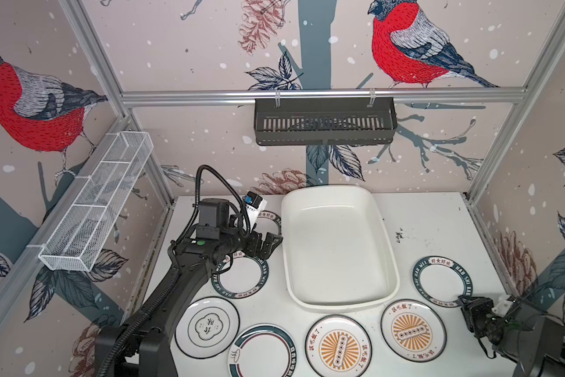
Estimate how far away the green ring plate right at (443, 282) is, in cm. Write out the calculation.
Physical size ≈ 17.6 cm
Endpoints: (414, 275), (472, 289)
Apparent size = √((472 − 414)² + (289 − 275)²) = 60 px
Focal length ≈ 320 px
Distance from the camera = focal length × physical size ÷ apparent size = 320 × 17.6 ÷ 60 = 93.9 cm
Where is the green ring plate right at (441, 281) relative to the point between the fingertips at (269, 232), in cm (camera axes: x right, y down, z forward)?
52.3, 15.6, 13.8
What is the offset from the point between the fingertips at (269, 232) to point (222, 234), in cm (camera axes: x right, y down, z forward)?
-8.7, 0.1, -15.2
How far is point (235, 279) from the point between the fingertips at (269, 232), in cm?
24.2
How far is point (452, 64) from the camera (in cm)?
90.8
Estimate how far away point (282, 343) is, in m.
0.874
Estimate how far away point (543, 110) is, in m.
0.930
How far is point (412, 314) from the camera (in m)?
0.924
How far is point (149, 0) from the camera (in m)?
0.783
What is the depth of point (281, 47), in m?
0.878
